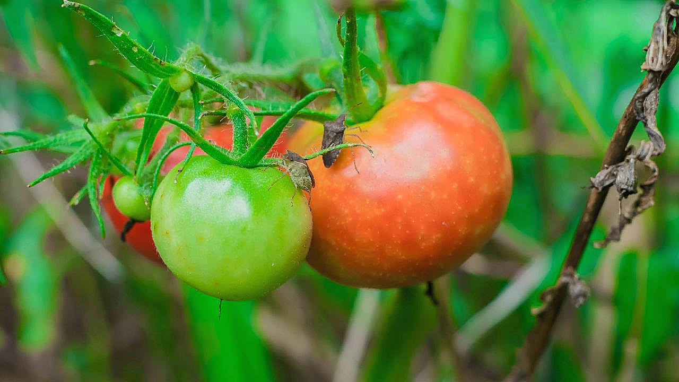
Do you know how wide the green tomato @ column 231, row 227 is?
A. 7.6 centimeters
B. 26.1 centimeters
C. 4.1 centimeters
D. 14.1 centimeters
C
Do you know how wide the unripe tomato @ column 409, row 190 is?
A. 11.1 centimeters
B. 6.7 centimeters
B
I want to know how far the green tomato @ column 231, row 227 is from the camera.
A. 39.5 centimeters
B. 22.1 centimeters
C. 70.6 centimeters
B
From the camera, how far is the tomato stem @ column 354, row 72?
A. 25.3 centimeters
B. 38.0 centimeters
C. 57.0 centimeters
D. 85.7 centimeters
A
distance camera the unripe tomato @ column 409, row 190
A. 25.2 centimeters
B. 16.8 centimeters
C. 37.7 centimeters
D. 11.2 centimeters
A
